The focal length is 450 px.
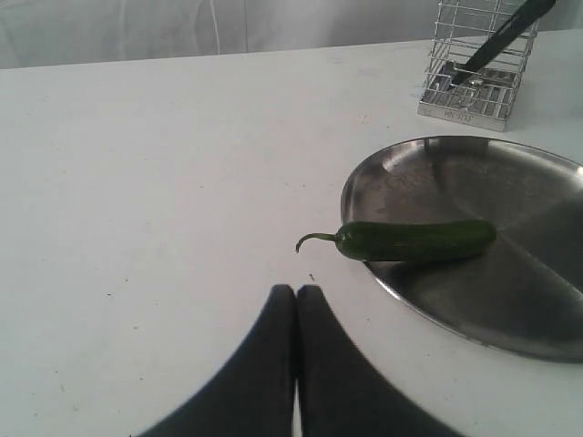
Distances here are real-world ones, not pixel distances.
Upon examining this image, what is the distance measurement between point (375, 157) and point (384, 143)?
5.6cm

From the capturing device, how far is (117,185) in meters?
0.42

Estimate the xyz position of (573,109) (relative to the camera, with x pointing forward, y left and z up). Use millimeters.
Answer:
(562, -351, 110)

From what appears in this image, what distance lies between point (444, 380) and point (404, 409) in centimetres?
22.7

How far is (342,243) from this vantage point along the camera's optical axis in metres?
0.31

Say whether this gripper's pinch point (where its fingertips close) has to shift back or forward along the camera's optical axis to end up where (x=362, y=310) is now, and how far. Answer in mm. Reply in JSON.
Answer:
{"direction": "forward", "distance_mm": 186}

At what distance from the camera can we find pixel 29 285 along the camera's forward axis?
0.32 meters

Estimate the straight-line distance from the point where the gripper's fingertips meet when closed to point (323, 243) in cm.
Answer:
24.1

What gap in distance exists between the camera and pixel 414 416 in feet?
0.21

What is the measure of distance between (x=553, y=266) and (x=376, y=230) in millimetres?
136

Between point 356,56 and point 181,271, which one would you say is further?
point 356,56

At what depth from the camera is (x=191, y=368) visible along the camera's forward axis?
0.27 metres

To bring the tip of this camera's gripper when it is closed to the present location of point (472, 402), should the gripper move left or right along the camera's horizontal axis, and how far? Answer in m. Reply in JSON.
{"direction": "right", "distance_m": 0.101}

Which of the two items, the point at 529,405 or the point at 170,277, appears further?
the point at 170,277

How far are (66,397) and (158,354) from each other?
0.172 ft

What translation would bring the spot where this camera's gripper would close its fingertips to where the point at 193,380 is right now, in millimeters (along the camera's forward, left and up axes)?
(145, 58, -75)

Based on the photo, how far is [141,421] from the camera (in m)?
0.25

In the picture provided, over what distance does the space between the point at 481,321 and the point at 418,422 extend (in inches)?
10.37

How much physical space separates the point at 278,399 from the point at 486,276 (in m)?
0.30

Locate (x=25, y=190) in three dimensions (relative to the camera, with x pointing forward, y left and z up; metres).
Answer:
(0.414, 0.242, 0.007)

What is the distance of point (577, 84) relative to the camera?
2.071 feet

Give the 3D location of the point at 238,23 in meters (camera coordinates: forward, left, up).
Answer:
(0.759, 0.088, 0.295)

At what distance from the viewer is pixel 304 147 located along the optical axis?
1.580 ft

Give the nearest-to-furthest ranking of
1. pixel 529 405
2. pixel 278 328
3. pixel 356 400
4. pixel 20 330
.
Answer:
pixel 356 400 → pixel 278 328 → pixel 529 405 → pixel 20 330

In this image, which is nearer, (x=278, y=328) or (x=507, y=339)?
(x=278, y=328)

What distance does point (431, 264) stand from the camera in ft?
1.11

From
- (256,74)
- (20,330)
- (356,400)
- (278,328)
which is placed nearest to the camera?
(356,400)
